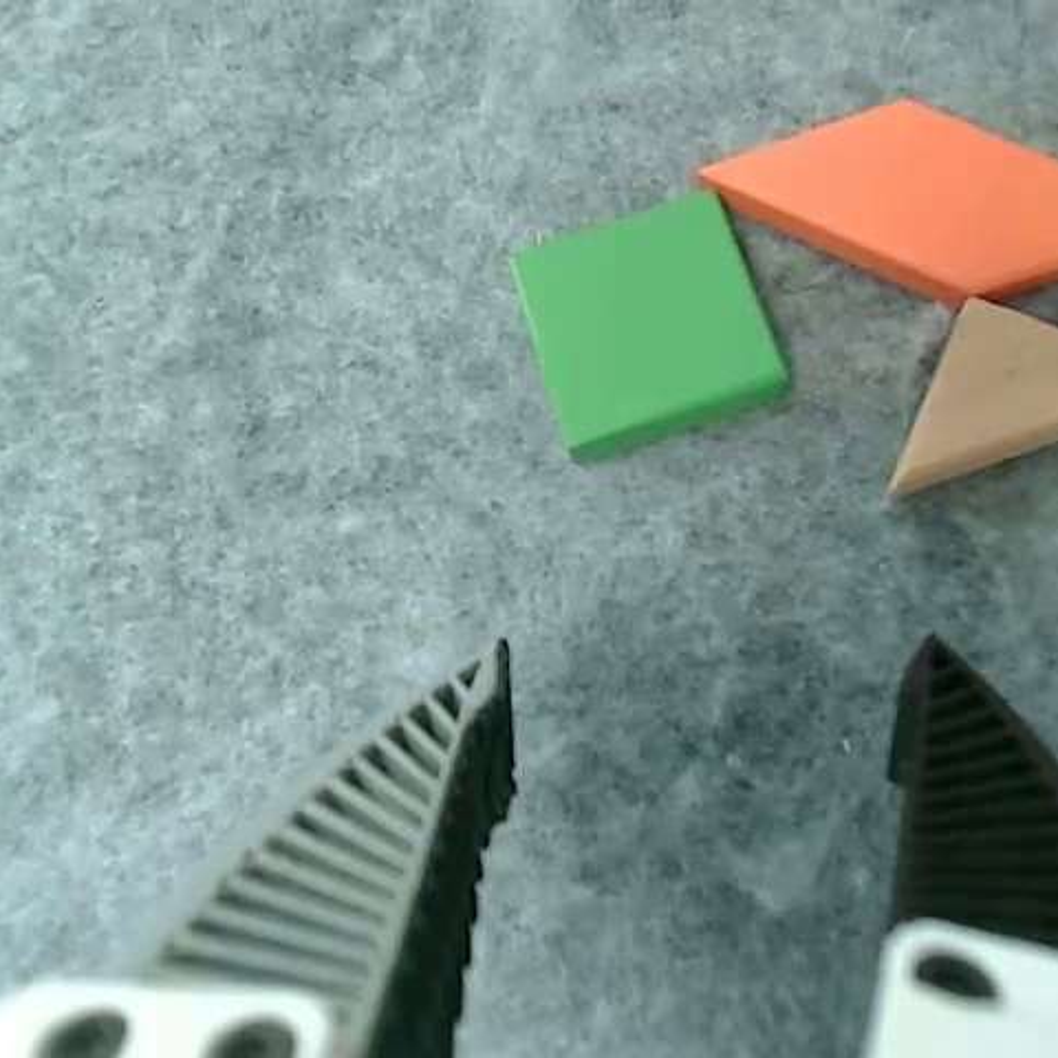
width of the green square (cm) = 3.2
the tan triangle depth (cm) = 13.7
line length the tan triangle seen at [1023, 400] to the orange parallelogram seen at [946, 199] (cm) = 3.3
